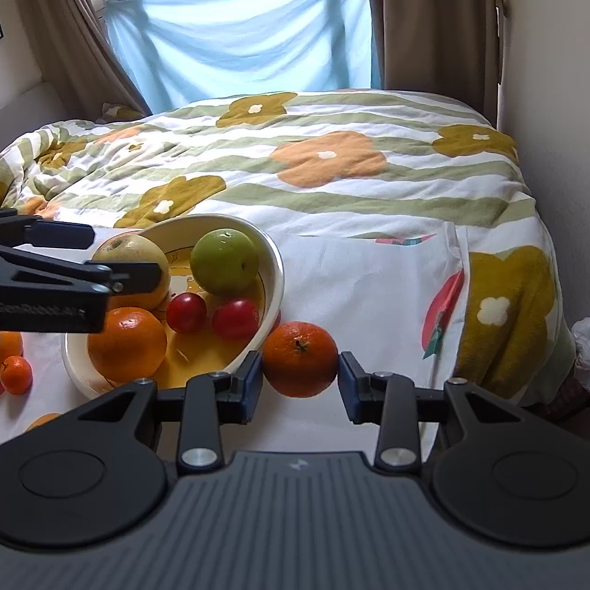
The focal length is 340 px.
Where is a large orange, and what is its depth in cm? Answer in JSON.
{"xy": [299, 351], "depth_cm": 13.0}
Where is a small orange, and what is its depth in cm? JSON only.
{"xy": [9, 345], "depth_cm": 24.8}
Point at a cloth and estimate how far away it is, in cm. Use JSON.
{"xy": [72, 52], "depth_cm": 118.4}
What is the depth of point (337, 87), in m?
1.353
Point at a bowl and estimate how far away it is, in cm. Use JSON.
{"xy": [178, 234], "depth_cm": 32.0}
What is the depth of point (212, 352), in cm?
24.0
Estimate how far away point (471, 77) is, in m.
1.019
